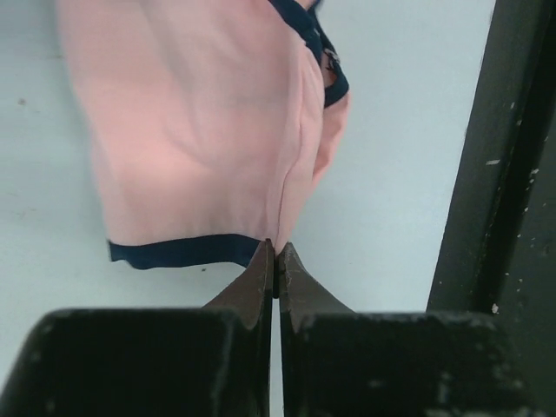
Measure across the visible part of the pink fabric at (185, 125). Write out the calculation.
Actual size ≈ 13.5 cm
Edges: (89, 125), (344, 125)
Apparent size = 344 - 89 = 255 px
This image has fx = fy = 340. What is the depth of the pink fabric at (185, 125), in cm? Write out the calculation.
Distance from the camera = focal length * actual size / apparent size = 340 * 13.5 / 255 = 18.0 cm
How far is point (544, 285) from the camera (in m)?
0.182
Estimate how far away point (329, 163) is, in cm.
16.7
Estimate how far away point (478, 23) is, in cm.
15.9
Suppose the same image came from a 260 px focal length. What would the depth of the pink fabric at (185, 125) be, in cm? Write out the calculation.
Distance from the camera = focal length * actual size / apparent size = 260 * 13.5 / 255 = 13.8 cm
